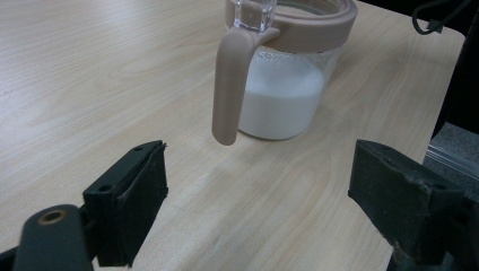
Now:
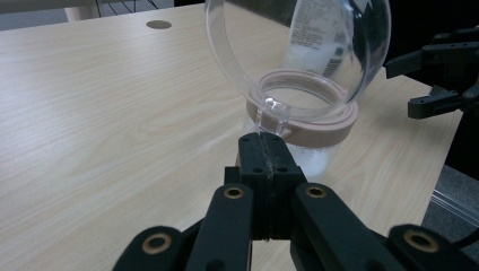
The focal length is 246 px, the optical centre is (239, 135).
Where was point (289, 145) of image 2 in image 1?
[278, 51]
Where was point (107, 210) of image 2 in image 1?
[76, 157]
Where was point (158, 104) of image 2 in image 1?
[130, 51]
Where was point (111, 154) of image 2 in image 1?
[78, 101]
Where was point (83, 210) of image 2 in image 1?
[47, 159]
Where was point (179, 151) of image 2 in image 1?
[156, 95]
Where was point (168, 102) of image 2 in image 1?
[142, 48]
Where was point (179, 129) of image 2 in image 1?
[155, 73]
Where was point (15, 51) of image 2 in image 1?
out of view
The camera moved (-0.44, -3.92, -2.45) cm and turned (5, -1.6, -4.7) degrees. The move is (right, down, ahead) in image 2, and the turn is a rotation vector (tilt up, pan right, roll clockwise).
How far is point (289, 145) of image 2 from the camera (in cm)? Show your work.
Match in image 1: (278, 51)
Lens distortion: small
With the camera's turn undone = (278, 51) rotated by (-5, 1.6, 4.7) degrees = (290, 78)
Disparity in y = 78 - 145 = -67 px
Pixels from centre = 78 - 135 = -57 px
Depth = (focal length · move down - pixels from centre · move ahead) / disparity = (246 · (-3.92) - (-57) · (-2.45)) / (-67) = (-964.32 - 139.65) / (-67) = -1103.97 / (-67) = 16.5 cm
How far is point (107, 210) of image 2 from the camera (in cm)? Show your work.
Match in image 1: (76, 157)
Lens distortion: small
With the camera's turn undone = (76, 157) rotated by (-5, 1.6, 4.7) degrees = (82, 165)
Disparity in y = 165 - 210 = -45 px
Pixels from centre = 165 - 135 = 30 px
Depth = (focal length · move down - pixels from centre · move ahead) / disparity = (246 · (-3.92) - 30 · (-2.45)) / (-45) = (-964.32 - (-73.5)) / (-45) = -890.82 / (-45) = 19.8 cm
